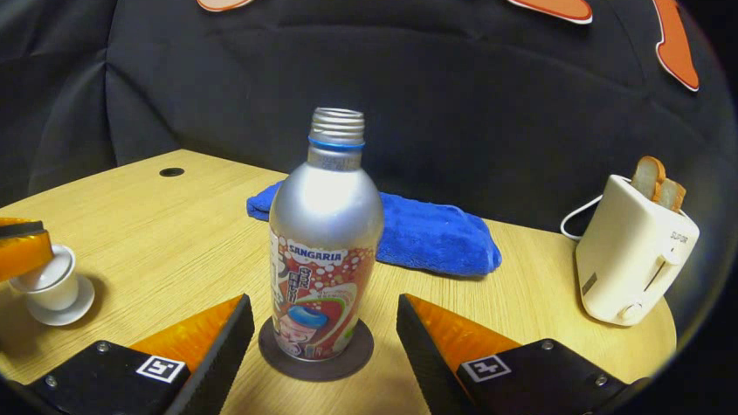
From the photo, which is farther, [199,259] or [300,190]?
[199,259]

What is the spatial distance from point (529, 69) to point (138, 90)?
29.23 inches

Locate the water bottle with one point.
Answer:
(325,250)

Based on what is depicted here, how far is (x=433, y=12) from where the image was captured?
27.9 centimetres

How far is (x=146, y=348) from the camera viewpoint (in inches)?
2.76

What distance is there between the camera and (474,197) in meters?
0.42

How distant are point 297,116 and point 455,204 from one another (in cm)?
30.6

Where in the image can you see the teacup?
(57, 289)

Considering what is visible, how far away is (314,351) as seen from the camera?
154 mm

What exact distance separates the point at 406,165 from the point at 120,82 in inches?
25.73

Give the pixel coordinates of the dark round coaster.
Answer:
[319,370]

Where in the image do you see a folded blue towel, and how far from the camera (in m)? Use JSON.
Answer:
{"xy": [425, 237], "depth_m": 0.294}

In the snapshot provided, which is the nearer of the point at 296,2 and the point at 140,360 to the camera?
the point at 140,360

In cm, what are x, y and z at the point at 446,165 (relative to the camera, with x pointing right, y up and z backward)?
(11.7, 6.8, -40.3)

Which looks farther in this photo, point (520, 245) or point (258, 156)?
point (258, 156)

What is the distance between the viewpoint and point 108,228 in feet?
0.78

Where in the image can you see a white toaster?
(631, 259)

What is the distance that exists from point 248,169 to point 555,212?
554 mm

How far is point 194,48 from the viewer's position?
1.232ft

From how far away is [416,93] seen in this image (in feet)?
1.16

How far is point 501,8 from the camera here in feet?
0.81

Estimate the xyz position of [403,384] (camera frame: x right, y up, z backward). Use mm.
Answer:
(30, -139, -157)
